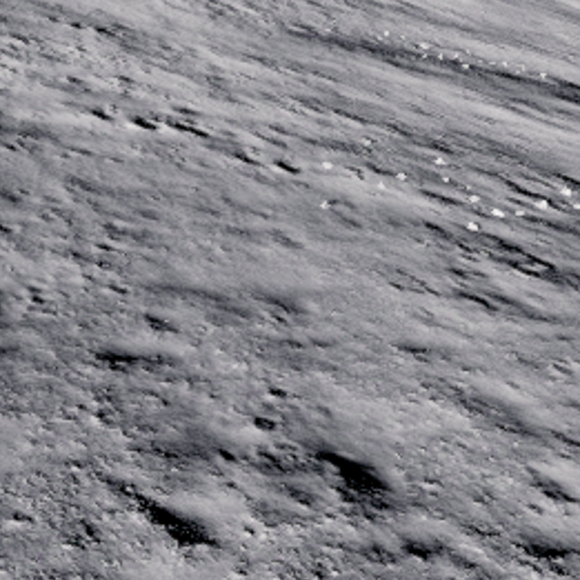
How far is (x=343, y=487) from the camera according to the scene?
24.7 ft

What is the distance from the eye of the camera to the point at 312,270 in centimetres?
1266

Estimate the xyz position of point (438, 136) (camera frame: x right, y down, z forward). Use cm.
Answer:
(482, -474, 2262)

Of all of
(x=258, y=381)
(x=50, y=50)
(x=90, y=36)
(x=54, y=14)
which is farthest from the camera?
(x=54, y=14)

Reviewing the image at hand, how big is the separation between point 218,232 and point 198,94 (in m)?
10.2

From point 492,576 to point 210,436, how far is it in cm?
349

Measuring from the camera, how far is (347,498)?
737 cm

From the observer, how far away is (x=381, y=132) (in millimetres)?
21983

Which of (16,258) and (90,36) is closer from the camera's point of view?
(16,258)

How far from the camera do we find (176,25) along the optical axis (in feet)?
107

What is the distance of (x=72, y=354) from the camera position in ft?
31.3

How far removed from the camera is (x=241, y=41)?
31.9 m

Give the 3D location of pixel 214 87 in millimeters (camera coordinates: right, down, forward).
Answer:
(-2096, -6115, 23723)

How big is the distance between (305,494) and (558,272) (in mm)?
8699

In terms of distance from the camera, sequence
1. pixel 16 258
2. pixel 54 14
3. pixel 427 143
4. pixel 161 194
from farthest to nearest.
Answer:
pixel 54 14
pixel 427 143
pixel 161 194
pixel 16 258

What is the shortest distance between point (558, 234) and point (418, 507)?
34.4 feet

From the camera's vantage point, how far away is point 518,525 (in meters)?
7.16

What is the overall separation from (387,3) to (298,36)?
19.4 metres

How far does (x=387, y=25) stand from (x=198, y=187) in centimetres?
3352

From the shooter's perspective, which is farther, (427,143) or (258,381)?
(427,143)

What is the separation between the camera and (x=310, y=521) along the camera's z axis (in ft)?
23.1

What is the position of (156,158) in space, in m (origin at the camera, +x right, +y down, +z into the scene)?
(-2.79, -2.80, 17.07)

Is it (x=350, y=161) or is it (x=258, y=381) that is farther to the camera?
(x=350, y=161)
